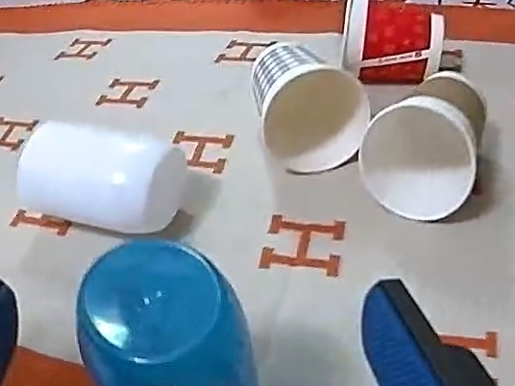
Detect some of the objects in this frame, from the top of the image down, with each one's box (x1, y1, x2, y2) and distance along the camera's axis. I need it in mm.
- paper cup: [252, 43, 369, 174], 378 mm
- paper cup: [416, 71, 487, 149], 336 mm
- paper cup: [359, 94, 478, 221], 325 mm

